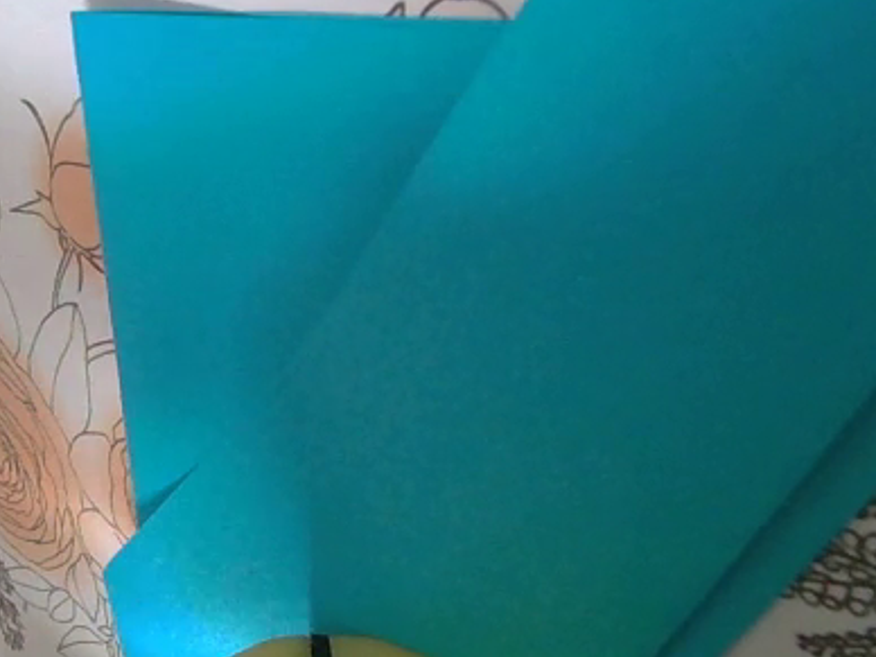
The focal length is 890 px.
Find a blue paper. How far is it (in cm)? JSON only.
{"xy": [619, 310], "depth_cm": 5.7}
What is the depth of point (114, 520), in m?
0.116
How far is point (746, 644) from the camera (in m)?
0.062
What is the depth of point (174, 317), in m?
0.088
